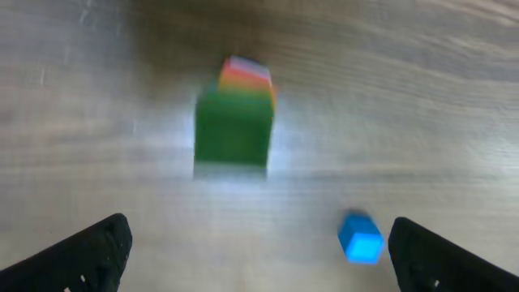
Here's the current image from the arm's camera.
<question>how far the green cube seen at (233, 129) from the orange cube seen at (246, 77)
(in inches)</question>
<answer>Roughly 1.7 in.</answer>
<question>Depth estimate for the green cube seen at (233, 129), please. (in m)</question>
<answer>It's 0.113 m away.</answer>
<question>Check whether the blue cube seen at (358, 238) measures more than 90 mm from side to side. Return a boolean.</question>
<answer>false</answer>
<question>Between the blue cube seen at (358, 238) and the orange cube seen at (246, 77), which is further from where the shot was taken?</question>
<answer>The more distant is the blue cube.</answer>
